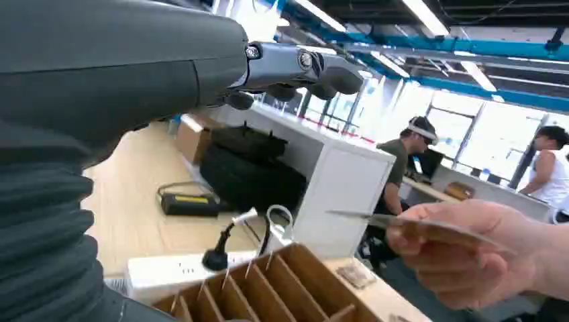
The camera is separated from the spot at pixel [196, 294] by 27 cm.
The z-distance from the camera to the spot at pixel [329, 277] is 28 cm.
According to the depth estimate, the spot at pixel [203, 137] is 86 cm from the camera.
